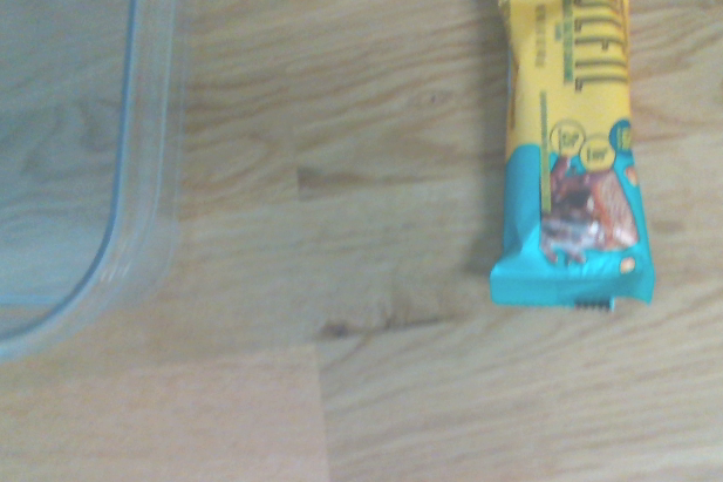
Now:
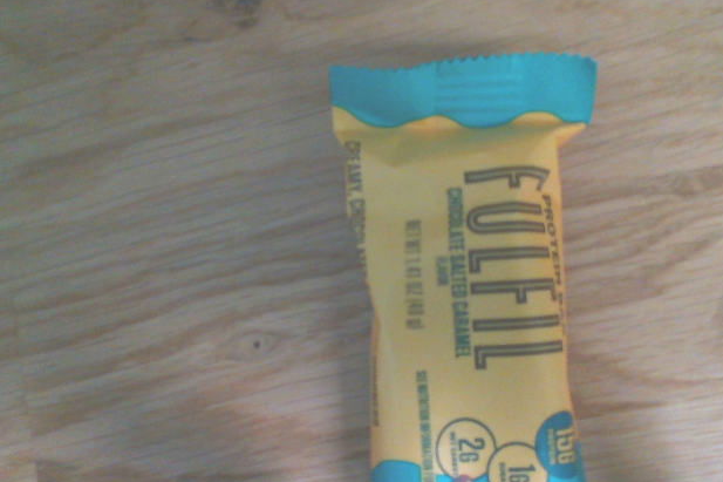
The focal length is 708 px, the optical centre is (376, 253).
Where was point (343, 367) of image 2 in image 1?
[486, 113]
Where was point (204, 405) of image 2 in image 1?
[400, 134]
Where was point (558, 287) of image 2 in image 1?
[625, 50]
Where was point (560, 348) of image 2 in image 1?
[626, 82]
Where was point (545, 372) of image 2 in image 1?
[616, 94]
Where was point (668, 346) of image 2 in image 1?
[691, 99]
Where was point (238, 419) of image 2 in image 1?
[421, 143]
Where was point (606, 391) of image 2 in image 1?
[651, 126]
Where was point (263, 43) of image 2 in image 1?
out of view
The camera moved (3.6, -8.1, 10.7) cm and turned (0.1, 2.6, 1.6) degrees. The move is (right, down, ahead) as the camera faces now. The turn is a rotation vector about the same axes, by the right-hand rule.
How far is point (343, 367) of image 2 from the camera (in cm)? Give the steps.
Same point in image 1: (486, 113)
Lens distortion: small
Corrected for the turn = (486, 113) rotated by (-0.1, -2.6, -1.6) degrees = (449, 113)
Disparity in y = 113 - 367 = -254 px
Pixels from centre = 113 - 253 = -140 px
Depth = (focal length * move down - pixels from centre * move ahead) / disparity = (708 * (-8.1) - (-140) * 10.7) / (-254) = (-5734.8 - (-1498)) / (-254) = -4236.8 / (-254) = 16.7 cm
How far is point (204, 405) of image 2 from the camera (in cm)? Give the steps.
Same point in image 1: (400, 134)
Lens distortion: small
Corrected for the turn = (400, 134) rotated by (-0.1, -2.6, -1.6) degrees = (365, 135)
Disparity in y = 135 - 405 = -270 px
Pixels from centre = 135 - 253 = -118 px
Depth = (focal length * move down - pixels from centre * move ahead) / disparity = (708 * (-8.1) - (-118) * 10.7) / (-270) = (-5734.8 - (-1262.6)) / (-270) = -4472.2 / (-270) = 16.6 cm
